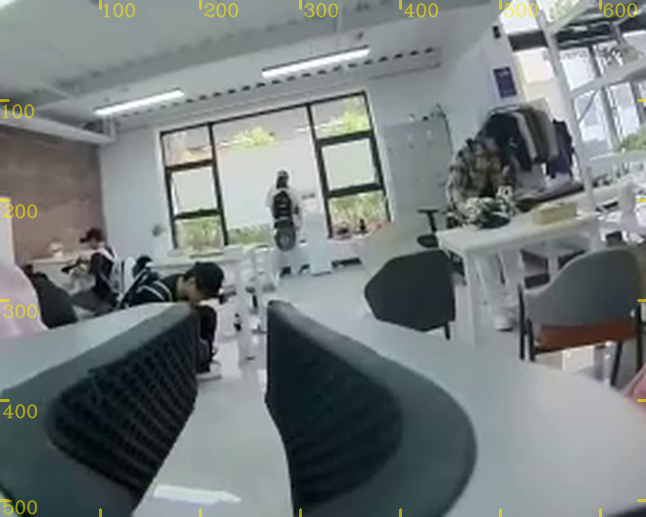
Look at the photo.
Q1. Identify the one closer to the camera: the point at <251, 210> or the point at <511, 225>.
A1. point at <511, 225>

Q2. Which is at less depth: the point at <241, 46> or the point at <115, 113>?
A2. point at <241, 46>

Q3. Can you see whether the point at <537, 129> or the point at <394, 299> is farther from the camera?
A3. point at <537, 129>

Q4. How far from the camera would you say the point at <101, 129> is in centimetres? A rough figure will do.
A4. 421

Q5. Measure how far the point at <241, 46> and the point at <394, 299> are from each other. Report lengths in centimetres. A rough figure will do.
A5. 317

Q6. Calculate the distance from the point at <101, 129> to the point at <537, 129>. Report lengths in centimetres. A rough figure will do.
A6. 623

